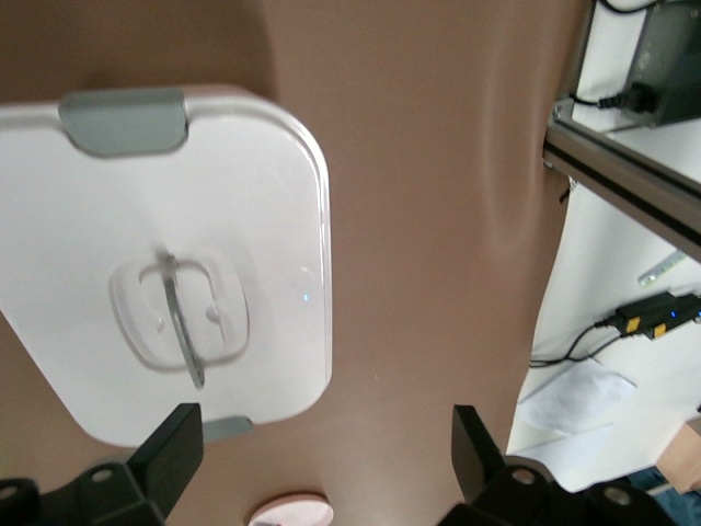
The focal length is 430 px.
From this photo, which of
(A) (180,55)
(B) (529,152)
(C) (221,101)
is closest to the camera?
(C) (221,101)

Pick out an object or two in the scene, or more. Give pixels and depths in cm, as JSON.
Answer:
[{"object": "box", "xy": [262, 219], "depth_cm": 30.0}]

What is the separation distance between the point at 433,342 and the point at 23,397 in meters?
0.566

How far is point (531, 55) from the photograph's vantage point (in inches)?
17.28

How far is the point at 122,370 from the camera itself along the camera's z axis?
35.2 cm

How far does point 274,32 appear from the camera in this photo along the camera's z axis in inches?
14.50

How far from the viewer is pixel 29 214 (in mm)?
258

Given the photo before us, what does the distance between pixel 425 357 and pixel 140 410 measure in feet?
1.445

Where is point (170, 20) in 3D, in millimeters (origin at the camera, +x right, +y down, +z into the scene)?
(-150, -202, 344)

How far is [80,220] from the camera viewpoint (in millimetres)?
268

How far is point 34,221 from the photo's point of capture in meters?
0.261

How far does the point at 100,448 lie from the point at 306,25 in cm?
64.3

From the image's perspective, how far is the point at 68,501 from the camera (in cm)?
10.0

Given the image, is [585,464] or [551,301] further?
[585,464]

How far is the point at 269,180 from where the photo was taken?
0.284 metres

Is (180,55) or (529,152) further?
(529,152)

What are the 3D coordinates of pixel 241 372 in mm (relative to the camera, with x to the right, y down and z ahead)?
(-103, 95, 386)

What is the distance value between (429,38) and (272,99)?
0.162 meters
